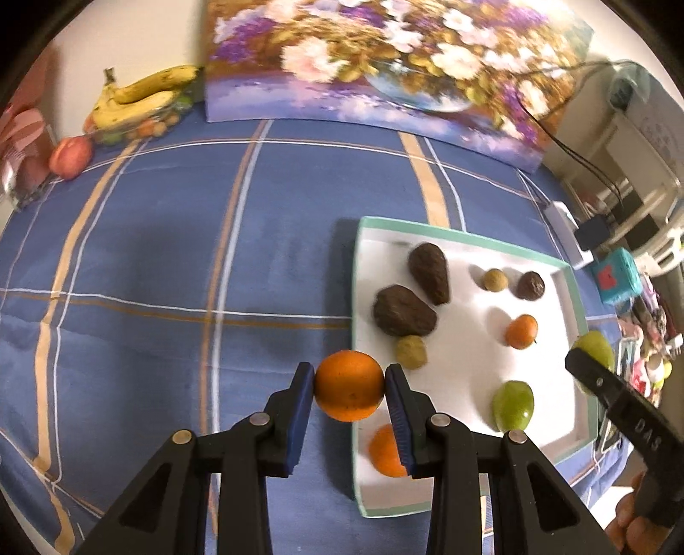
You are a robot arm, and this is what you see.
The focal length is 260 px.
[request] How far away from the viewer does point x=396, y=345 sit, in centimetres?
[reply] 18.9
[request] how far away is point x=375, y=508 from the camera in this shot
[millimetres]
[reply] 138
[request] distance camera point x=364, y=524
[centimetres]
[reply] 14.1
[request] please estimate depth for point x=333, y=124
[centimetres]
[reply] 30.8
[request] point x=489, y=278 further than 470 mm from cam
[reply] No.
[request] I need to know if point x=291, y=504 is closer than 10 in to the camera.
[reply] Yes.
